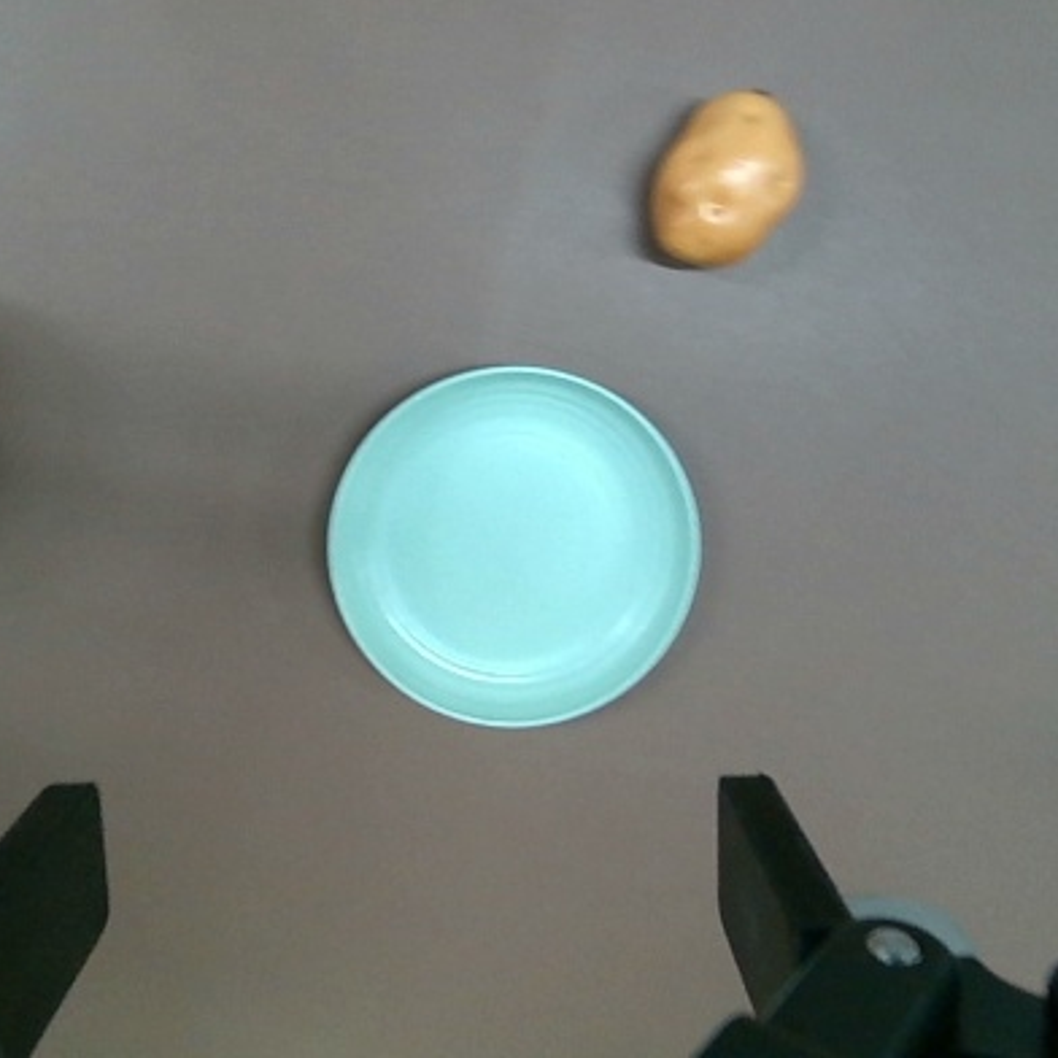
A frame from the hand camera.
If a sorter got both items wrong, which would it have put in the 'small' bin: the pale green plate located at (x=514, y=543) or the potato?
the pale green plate

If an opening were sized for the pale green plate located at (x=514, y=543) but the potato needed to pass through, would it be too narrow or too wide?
too wide

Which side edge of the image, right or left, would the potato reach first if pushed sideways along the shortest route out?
right

